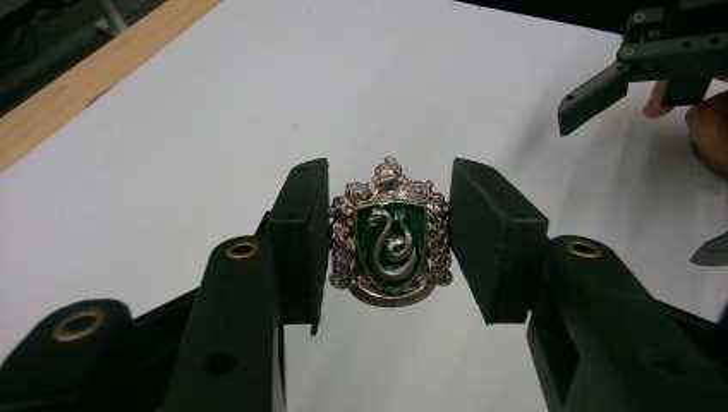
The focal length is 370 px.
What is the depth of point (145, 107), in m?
0.32
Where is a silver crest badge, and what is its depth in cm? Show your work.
Position in the image: (390, 254)
Opposite edges: (332, 231), (445, 231)
Span in the image = 445 - 332 = 113 px
Actual span ≈ 2.8 cm
Depth = focal length · actual span / span in the image = 370 · 2.8 / 113 = 9.2 cm
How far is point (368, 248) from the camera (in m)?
0.09
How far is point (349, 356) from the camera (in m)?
0.20
